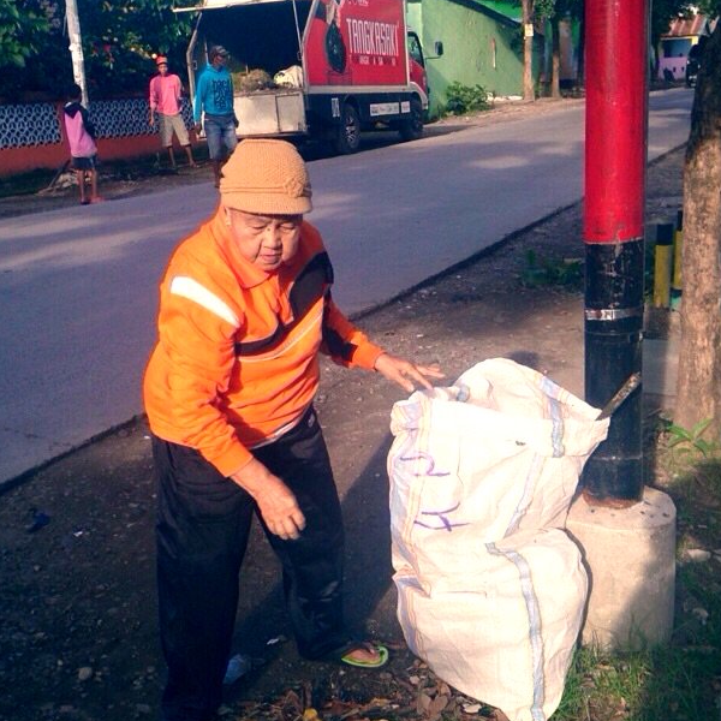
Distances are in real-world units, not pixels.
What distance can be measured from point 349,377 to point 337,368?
256 mm

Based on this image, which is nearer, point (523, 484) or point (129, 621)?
point (523, 484)

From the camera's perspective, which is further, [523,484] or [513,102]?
[513,102]

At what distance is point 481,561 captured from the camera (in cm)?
268

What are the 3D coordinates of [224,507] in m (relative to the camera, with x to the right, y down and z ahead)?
(-0.36, 0.39, 2.62)

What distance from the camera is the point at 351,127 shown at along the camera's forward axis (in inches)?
780

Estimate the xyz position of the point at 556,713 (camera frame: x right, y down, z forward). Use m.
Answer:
(0.56, 1.00, 2.76)

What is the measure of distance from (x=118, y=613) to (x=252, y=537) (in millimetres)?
684

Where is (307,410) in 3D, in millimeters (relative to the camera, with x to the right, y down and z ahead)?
(-156, 146, 2889)

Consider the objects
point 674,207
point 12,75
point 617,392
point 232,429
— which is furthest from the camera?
point 12,75

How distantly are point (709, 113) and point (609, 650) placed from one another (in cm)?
233

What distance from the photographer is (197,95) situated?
52.0 ft

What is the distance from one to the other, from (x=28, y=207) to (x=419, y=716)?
511 inches

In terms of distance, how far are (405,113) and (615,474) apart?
20.3m

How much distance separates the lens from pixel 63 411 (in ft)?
17.4

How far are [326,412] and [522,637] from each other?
8.91ft

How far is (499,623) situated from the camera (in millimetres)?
2658

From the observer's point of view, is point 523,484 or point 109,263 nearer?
point 523,484

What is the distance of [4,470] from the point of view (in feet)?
15.0

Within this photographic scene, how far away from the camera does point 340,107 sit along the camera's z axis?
19266 millimetres

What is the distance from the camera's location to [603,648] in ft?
9.79

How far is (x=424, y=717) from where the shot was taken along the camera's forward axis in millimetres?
2833

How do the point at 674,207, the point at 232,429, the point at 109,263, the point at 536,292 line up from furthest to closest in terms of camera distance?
the point at 674,207 > the point at 109,263 > the point at 536,292 > the point at 232,429
